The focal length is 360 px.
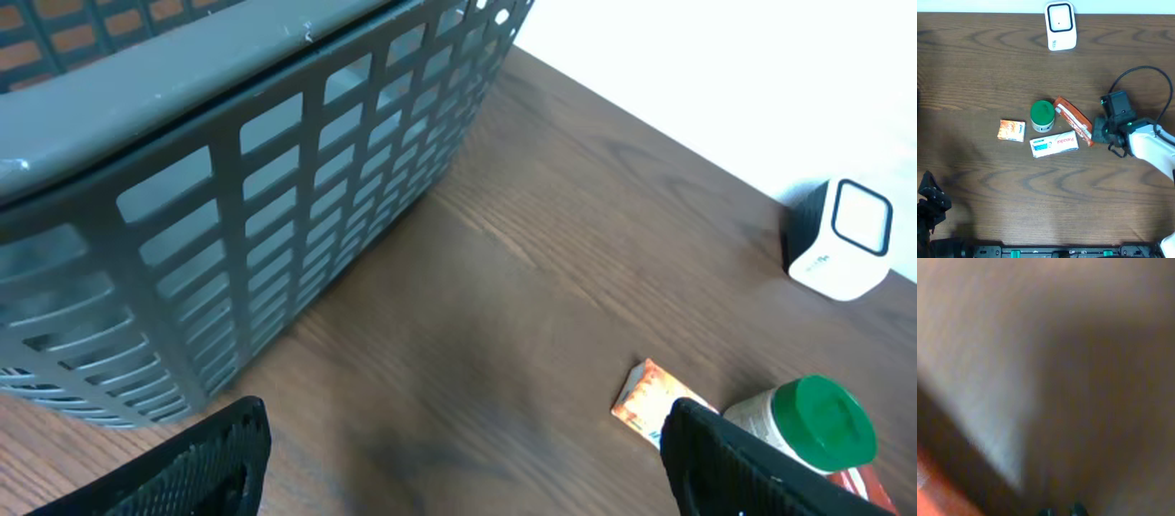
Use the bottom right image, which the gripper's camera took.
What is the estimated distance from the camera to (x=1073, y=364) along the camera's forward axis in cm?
9.1

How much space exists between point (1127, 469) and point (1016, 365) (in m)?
0.039

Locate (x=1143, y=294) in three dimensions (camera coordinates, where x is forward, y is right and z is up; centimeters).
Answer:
(8.7, 2.3, 2.2)

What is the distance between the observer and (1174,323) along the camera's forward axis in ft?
0.281

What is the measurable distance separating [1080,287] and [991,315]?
2.4cm

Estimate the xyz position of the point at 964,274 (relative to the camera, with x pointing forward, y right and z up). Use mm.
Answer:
(95, -21, 29)

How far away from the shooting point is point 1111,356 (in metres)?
0.089

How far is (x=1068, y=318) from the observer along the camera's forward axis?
0.091 m

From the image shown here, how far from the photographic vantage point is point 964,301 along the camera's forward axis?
0.096 m

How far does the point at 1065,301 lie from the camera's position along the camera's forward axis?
0.090 m

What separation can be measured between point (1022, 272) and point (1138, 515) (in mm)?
68

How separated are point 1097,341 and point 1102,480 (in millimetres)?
35

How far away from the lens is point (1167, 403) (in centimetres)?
8.7

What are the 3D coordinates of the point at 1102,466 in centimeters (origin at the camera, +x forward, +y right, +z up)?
(9.1, 1.5, -2.0)

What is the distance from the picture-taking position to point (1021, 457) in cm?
9.5

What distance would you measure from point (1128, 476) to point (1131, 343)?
0.033 metres

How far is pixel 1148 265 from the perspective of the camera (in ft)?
0.283

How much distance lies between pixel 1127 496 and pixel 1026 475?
1.06 inches
